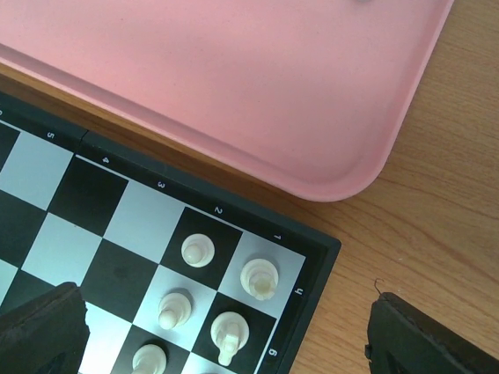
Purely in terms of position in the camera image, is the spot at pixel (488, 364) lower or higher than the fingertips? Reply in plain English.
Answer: In the camera image, the spot at pixel (488, 364) appears lower than the fingertips.
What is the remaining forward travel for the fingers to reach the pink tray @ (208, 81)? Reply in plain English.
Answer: Along where the gripper points, the separation between its tips and the pink tray @ (208, 81) is 12.7 centimeters.
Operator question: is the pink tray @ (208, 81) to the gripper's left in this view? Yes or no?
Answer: yes
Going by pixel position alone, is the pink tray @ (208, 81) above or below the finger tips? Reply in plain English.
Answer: In the 2D image, the pink tray @ (208, 81) is above the finger tips.
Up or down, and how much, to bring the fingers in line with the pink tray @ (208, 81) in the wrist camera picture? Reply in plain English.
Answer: The up/down offset of the pink tray @ (208, 81) from the tool axis, in the gripper frame, is 4.1 centimeters up.
